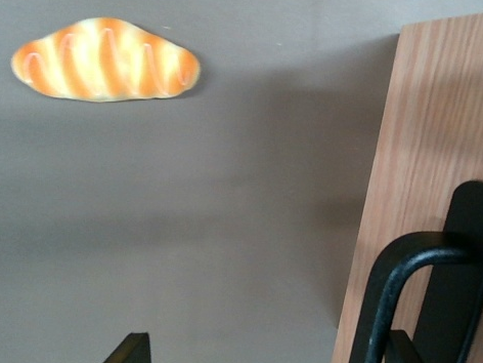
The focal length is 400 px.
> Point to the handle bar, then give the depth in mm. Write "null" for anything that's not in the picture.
[377, 328], 160 mm
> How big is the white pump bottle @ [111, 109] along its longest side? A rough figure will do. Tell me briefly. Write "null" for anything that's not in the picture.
null
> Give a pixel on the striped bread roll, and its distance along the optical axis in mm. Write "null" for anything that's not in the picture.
[104, 58], 295 mm
